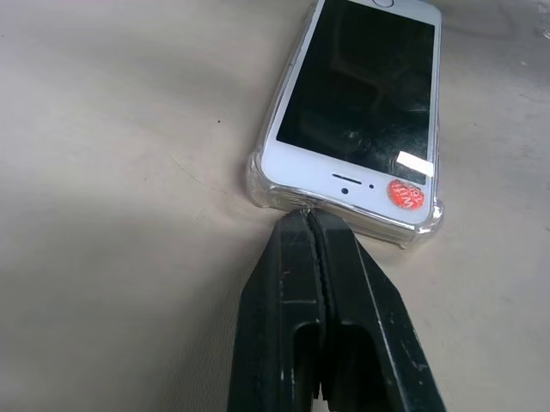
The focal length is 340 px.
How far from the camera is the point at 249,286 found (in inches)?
2.70

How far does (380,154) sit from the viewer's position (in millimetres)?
110

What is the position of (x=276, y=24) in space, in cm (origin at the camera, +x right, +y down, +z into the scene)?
(0.0, -7.9, 14.6)

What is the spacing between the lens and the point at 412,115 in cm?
12.0

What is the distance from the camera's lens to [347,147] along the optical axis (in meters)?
0.11

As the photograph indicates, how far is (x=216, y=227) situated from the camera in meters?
0.10

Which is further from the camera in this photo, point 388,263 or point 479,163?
point 479,163

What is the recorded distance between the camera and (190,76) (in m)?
0.12

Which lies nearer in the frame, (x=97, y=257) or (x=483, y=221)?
(x=97, y=257)

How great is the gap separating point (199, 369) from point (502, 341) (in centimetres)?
8.4

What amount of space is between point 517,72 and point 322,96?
113 millimetres

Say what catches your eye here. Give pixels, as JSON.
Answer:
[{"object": "clear plastic phone case", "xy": [259, 184]}]

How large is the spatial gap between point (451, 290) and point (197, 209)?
0.263ft

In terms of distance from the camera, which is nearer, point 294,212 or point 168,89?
point 294,212

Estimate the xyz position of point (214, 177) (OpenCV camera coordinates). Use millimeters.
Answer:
(-20, -9, 108)

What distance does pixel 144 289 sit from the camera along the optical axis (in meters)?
0.09

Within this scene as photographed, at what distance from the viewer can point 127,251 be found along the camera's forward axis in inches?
3.61

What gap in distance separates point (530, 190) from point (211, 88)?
0.12 m
